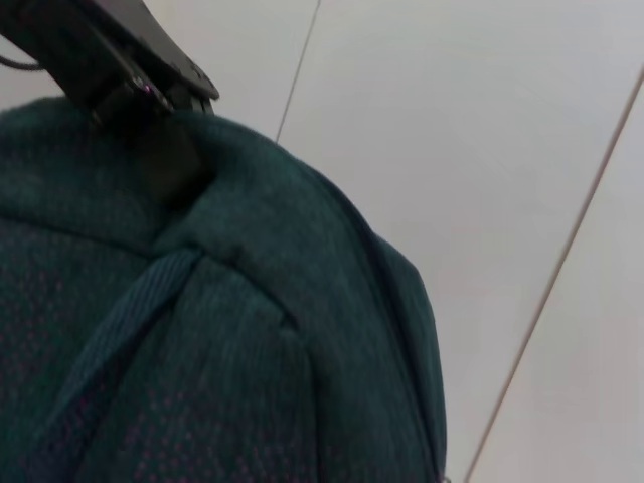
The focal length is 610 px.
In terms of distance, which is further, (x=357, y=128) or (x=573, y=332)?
(x=357, y=128)

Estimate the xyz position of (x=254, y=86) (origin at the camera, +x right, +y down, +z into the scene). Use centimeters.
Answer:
(-8.3, -17.6, 68.2)

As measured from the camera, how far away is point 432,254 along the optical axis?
0.482m

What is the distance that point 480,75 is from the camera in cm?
46.3

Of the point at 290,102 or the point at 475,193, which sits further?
the point at 290,102

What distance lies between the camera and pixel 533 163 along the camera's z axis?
16.72 inches

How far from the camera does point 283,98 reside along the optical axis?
0.645 metres

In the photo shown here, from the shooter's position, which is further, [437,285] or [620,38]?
[437,285]

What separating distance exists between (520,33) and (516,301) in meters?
0.192

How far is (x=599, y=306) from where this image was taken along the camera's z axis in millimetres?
388

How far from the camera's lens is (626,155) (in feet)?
1.251

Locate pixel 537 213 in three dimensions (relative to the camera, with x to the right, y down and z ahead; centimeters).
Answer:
(14.3, -2.1, 42.0)

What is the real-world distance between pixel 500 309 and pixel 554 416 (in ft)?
0.257

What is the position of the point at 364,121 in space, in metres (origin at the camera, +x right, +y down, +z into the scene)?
(0.032, -0.110, 0.547)

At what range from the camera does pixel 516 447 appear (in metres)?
0.425

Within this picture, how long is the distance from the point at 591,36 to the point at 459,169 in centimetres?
12.5

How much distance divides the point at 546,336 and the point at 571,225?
0.076 m

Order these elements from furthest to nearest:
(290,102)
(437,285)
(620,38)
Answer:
(290,102) → (437,285) → (620,38)

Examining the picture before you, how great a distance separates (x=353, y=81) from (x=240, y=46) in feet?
0.647

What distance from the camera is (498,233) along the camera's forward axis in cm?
44.0

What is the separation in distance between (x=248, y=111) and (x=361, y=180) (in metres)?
0.209

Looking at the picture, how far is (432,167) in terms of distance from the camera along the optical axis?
1.599 ft

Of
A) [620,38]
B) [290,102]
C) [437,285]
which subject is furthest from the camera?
[290,102]
